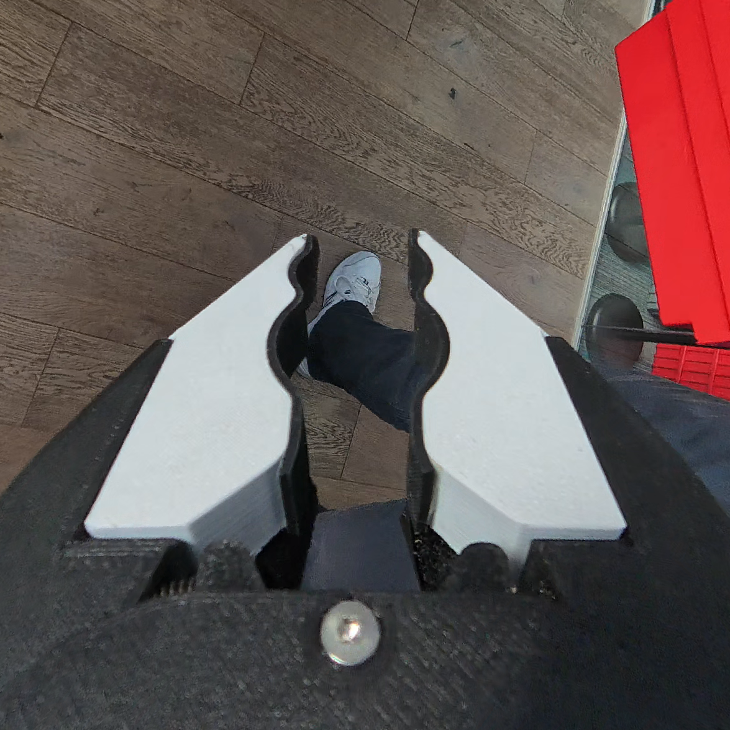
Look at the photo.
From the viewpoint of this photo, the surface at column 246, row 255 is 0.962 meters away.
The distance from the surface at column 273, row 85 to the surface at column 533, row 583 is 1.071 meters.
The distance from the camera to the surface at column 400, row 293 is 1.144 meters.
